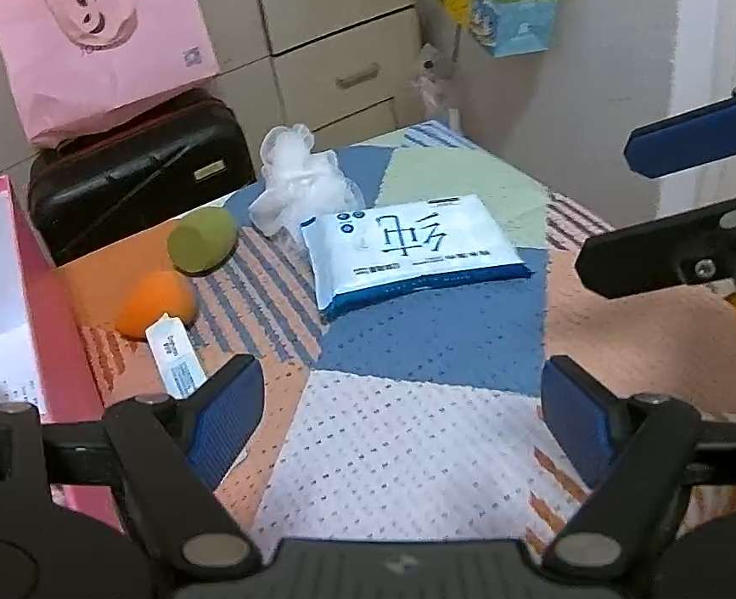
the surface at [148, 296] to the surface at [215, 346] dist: 0.049 meters
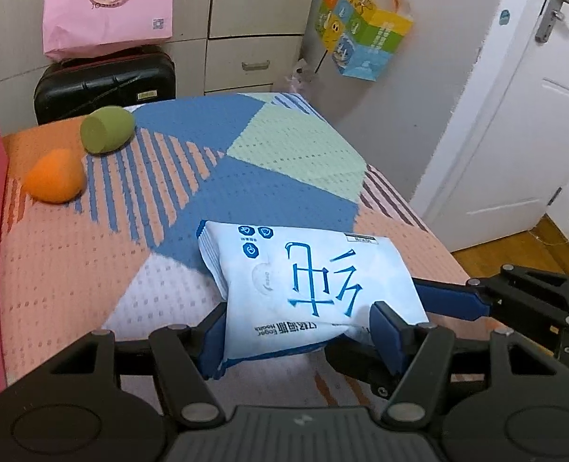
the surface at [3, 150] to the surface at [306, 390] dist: 0.313 meters
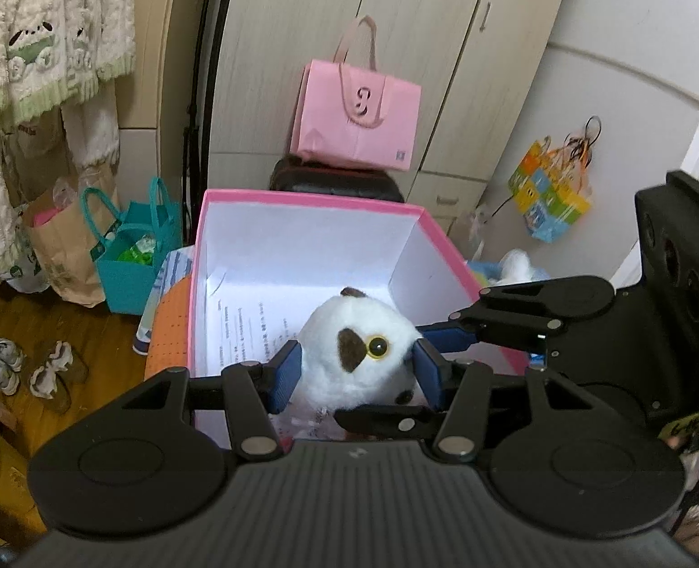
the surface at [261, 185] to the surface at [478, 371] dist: 0.971 meters
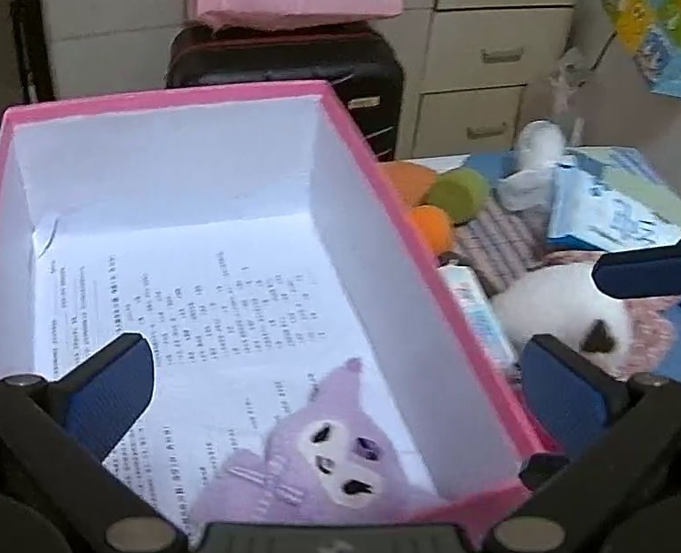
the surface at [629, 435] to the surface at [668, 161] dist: 1.169 meters
